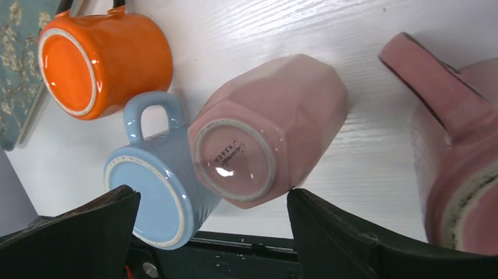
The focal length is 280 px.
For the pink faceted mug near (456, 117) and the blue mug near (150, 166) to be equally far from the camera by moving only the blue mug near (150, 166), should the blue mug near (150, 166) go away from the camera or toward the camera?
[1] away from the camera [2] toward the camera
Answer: [2]
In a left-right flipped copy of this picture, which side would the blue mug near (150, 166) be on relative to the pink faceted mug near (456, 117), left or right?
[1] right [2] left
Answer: [1]
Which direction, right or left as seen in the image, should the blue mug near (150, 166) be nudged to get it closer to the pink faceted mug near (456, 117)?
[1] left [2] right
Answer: [2]
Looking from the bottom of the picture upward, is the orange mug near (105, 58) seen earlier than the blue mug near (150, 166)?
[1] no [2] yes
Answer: [1]
